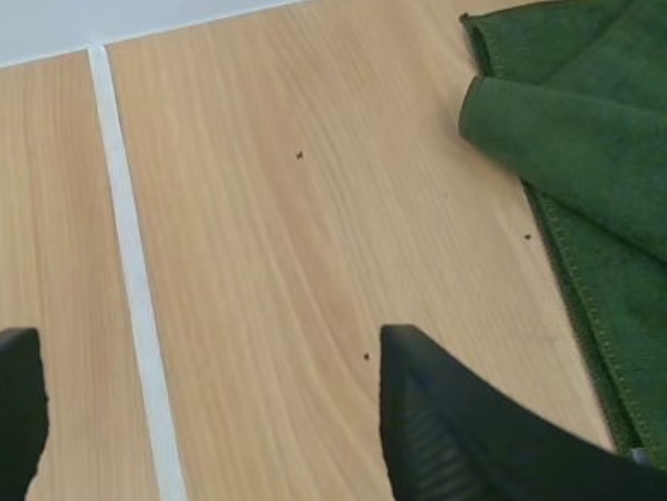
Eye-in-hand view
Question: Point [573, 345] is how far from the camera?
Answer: 34.5 centimeters

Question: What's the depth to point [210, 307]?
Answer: 34.7 centimeters

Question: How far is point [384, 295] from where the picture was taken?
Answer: 35.2 centimeters

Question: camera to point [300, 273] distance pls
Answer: 35.6 centimeters

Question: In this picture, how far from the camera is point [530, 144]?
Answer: 37.1 centimeters

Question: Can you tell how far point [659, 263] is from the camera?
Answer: 35.0 centimeters

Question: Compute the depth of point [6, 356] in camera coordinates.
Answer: 10.3 centimeters

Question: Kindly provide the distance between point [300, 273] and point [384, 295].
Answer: 4.5 centimeters

